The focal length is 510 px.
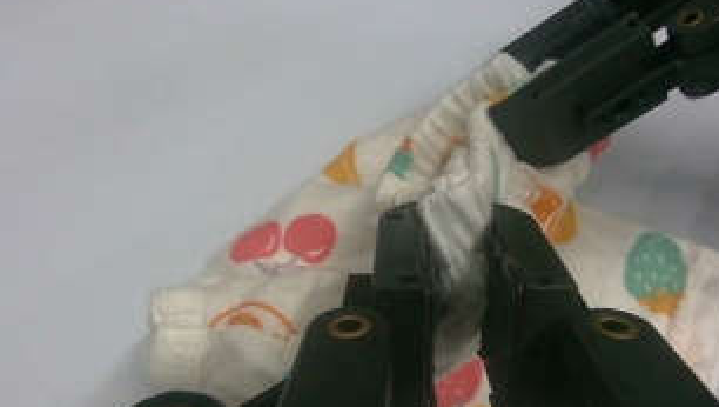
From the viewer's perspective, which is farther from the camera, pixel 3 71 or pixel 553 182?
pixel 3 71

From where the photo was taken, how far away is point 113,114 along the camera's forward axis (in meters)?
0.233

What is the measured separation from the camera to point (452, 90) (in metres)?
0.131

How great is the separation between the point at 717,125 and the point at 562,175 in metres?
0.180

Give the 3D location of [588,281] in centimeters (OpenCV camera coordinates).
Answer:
(8.4, 2.8, 17.9)

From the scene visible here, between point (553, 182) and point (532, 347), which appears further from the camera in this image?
point (553, 182)

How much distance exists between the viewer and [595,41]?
0.119m

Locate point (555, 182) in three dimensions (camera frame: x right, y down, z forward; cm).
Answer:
(4.9, -0.5, 12.3)

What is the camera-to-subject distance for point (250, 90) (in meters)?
0.247

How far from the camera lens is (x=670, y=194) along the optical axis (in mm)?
211

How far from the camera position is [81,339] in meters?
0.161

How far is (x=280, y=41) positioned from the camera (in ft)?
0.906

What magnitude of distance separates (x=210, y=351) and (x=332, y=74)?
0.188 metres

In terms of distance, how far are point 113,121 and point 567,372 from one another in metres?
0.220

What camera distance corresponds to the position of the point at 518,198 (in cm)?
11.4

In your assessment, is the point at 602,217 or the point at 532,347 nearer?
the point at 532,347

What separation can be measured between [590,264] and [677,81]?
0.288 ft

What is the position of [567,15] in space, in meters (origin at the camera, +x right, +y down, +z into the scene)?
(0.056, -0.051, 0.135)

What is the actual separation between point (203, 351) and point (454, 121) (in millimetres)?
76

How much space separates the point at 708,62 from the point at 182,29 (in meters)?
0.248

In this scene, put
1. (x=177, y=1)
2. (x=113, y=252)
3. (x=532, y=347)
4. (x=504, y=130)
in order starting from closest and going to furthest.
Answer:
(x=532, y=347), (x=504, y=130), (x=113, y=252), (x=177, y=1)

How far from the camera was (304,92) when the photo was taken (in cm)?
24.8

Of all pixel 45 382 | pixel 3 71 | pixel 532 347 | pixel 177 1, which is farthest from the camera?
pixel 177 1
